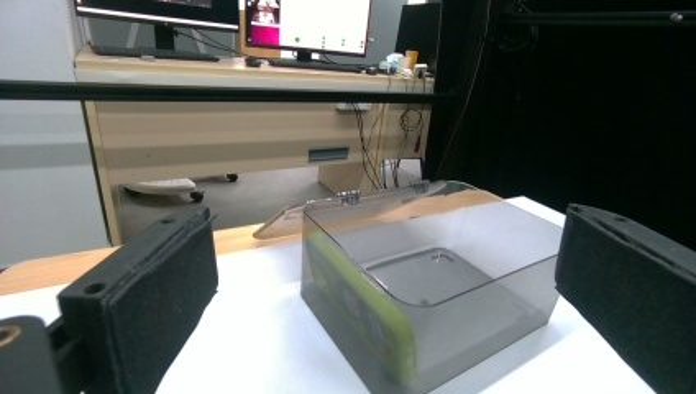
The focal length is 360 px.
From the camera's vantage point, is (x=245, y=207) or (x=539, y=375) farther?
(x=245, y=207)

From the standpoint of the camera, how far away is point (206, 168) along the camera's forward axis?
1426mm

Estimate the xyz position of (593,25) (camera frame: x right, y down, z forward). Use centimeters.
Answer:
(78.8, -54.8, 113.0)

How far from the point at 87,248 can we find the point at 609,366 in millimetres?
1548

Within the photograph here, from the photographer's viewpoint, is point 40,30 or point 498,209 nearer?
point 498,209

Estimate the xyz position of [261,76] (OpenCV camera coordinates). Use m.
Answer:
(-0.322, -0.448, 1.328)

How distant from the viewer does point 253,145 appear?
147.6 centimetres

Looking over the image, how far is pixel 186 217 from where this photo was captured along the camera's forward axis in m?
0.084

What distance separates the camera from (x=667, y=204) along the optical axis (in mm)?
1100

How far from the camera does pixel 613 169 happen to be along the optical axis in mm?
1215

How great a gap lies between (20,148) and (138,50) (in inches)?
21.72

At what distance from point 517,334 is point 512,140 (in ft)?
4.536

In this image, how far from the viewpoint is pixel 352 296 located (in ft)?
0.900

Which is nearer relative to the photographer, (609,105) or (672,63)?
(672,63)

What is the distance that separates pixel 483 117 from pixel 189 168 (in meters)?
1.236

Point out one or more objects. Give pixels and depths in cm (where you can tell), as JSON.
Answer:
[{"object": "clear smoky plastic box", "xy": [435, 284]}, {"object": "wooden desk", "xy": [247, 130], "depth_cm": 143.3}, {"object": "lime-green phone case", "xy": [366, 302], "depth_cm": 25.7}]

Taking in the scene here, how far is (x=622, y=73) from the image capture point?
114.6 cm

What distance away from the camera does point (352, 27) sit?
176.6cm
